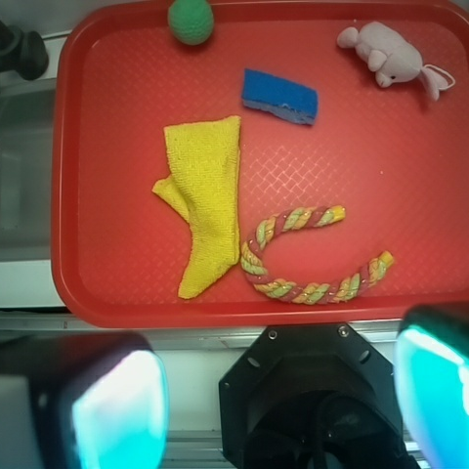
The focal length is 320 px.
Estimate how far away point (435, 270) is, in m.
0.292
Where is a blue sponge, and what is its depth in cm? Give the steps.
Pixel: (280, 96)
Endpoints: (243, 85), (317, 110)
Size in the image = sqrt((317 - 243)**2 + (110 - 85)**2) = 78 px
True size ~ 6.9 cm
Depth = focal length * true size / size in the image = 320 * 6.9 / 78 = 28.3 cm
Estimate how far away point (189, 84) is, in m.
0.297
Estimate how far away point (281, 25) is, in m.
0.303
